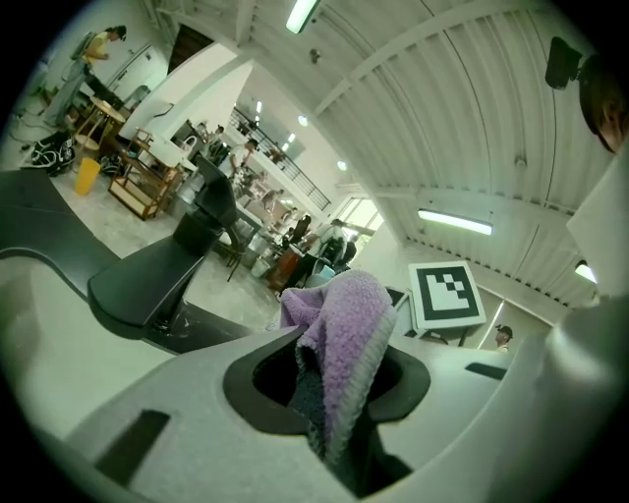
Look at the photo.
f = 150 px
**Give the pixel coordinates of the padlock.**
not in the image

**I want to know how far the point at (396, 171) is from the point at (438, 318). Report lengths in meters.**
around 2.95 m

